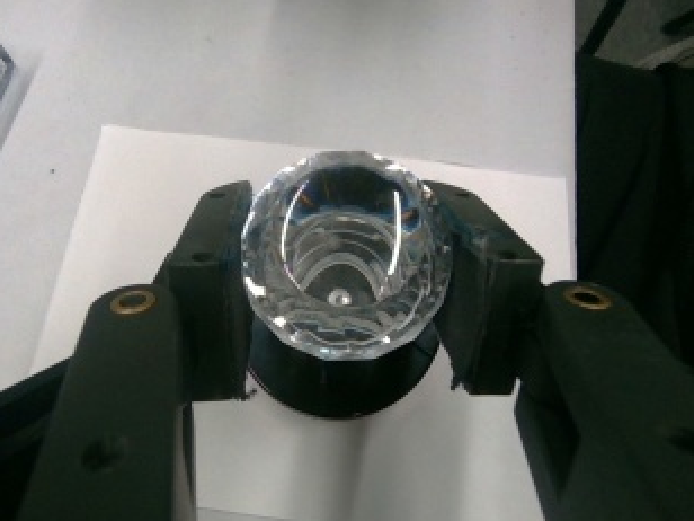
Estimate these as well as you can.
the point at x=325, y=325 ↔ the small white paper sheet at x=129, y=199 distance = 93 millimetres
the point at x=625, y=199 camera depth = 235 millimetres
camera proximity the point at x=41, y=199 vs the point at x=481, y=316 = the point at x=481, y=316
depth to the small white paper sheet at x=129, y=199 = 145 millimetres
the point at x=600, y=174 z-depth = 242 millimetres
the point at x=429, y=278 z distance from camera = 87 millimetres
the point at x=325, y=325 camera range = 83 millimetres
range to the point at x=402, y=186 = 84 millimetres
